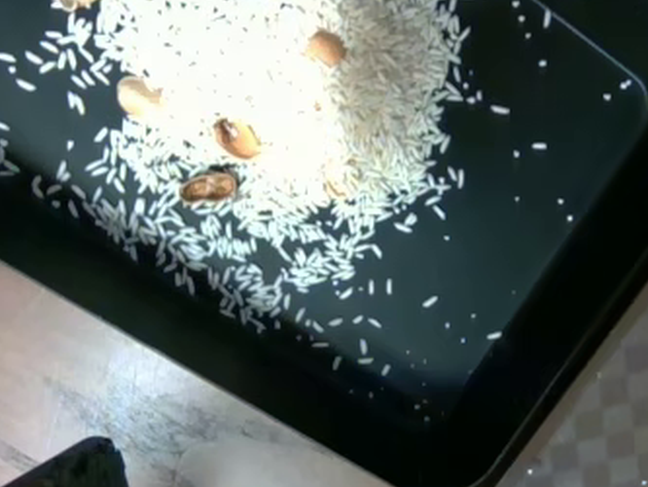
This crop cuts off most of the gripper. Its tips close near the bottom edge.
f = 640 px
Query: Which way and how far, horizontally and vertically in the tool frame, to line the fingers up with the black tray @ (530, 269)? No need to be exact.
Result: 0.06 m to the right, 0.05 m down
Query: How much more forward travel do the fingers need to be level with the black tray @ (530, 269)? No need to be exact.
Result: 0.15 m
